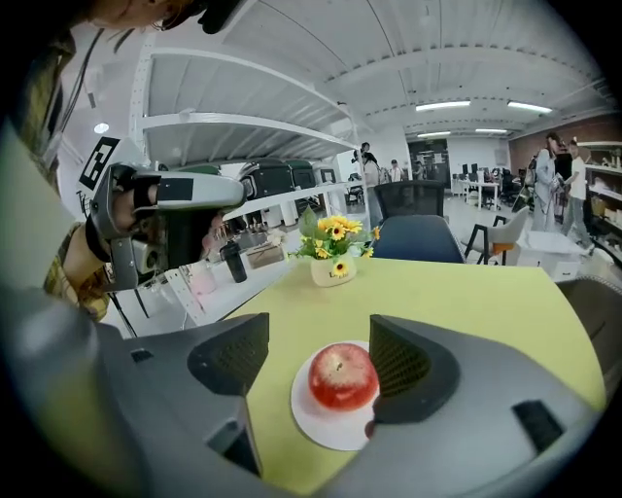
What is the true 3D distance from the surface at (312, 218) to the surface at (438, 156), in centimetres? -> about 653.9 cm
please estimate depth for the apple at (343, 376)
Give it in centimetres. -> about 11.3 cm
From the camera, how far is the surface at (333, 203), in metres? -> about 2.139 m
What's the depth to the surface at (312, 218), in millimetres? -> about 339 mm
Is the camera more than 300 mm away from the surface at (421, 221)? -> yes
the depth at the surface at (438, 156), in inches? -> about 152.8 in
